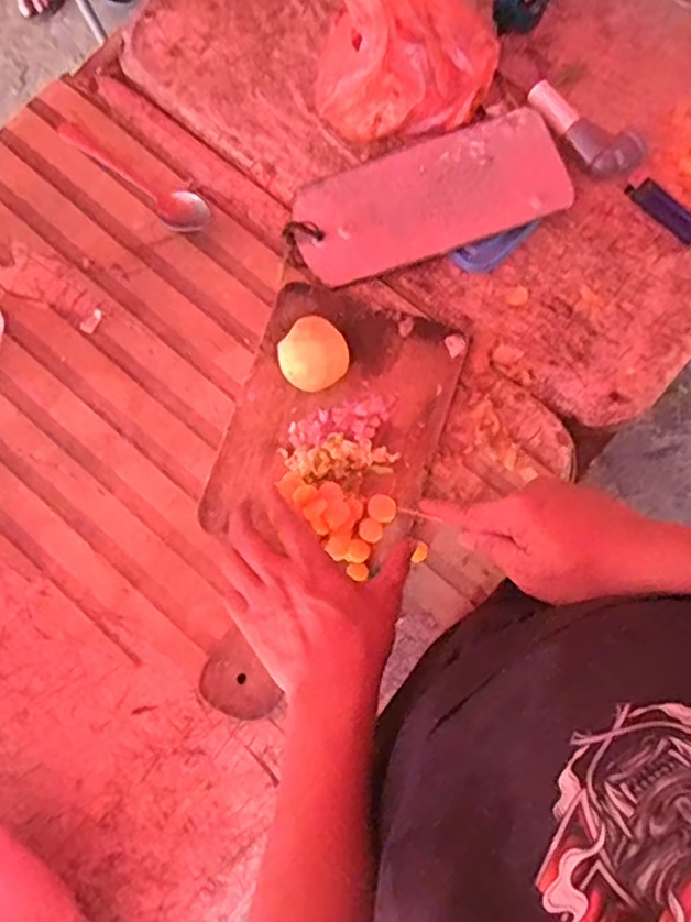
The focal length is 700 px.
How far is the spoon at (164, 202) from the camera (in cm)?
62.5
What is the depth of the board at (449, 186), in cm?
61.2
